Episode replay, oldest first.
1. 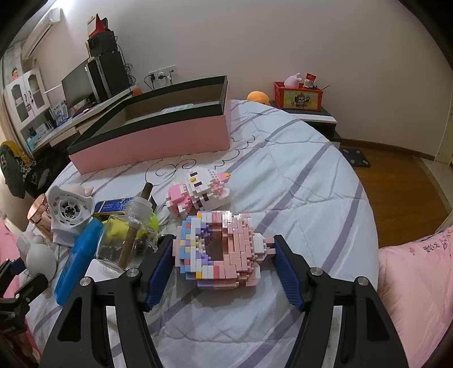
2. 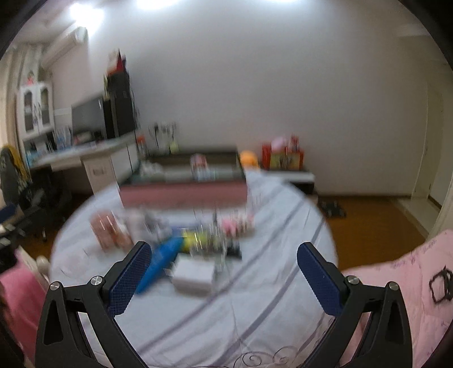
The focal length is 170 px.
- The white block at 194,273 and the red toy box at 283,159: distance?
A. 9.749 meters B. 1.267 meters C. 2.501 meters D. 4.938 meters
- B
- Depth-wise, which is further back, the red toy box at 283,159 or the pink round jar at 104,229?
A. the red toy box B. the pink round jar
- A
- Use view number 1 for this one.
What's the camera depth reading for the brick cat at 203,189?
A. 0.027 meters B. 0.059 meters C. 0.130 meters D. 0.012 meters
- C
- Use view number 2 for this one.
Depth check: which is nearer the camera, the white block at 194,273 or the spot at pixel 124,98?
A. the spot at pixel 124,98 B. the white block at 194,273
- B
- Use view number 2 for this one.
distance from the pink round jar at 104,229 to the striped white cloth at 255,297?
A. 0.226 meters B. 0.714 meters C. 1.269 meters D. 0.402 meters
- A
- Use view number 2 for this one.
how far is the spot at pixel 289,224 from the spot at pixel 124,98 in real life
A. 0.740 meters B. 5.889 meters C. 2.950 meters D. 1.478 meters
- D
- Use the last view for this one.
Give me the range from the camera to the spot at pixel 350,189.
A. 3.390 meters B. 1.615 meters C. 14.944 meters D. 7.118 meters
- B
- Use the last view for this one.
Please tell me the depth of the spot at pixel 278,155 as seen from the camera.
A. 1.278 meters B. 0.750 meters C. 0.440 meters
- A
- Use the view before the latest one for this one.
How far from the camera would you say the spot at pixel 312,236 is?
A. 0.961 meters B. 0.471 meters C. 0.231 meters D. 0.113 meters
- D
